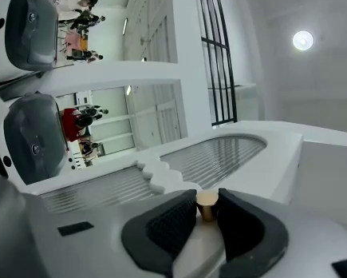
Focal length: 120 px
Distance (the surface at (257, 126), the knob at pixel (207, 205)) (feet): 5.9
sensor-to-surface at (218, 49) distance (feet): 6.1
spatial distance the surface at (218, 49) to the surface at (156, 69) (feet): 4.9
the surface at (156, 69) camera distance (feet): 4.2
